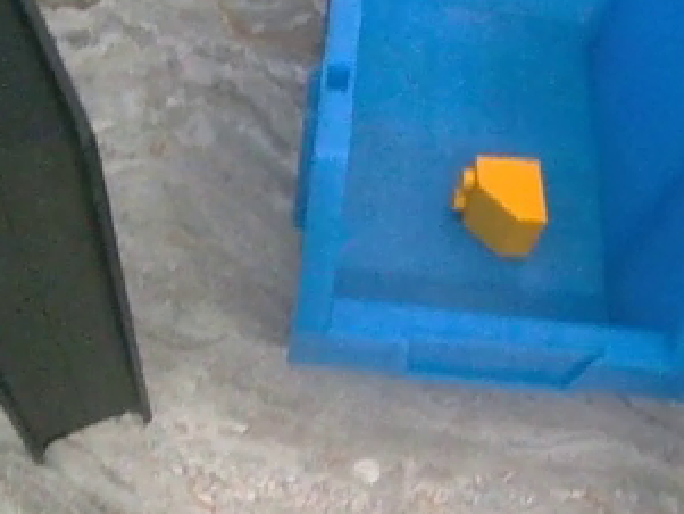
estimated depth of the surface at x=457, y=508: 34.4 cm
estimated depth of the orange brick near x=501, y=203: 37.4 cm
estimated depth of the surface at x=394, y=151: 42.0 cm
